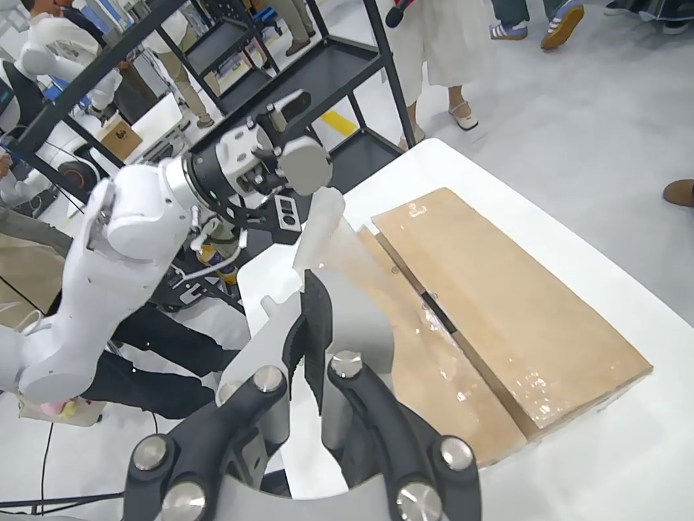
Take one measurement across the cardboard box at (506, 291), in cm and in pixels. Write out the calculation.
Actual size: about 29.1 cm
Edge pixels: (432, 192), (592, 406)
Apparent size = sqrt((592 - 432)^2 + (406 - 192)^2) = 267 px
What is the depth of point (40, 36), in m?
1.504
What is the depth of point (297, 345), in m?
0.104
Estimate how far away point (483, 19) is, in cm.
111.9
